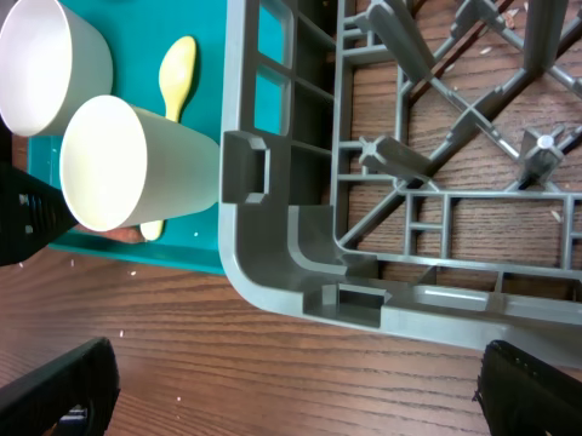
Question: Rotate the picture 90 degrees anticlockwise: which edge, bottom or top, is the cup now closer to?
A. bottom
B. top
Answer: A. bottom

Question: Would shoving the cup leftward bring it closer to the middle of the picture?
A. no
B. yes
Answer: A. no

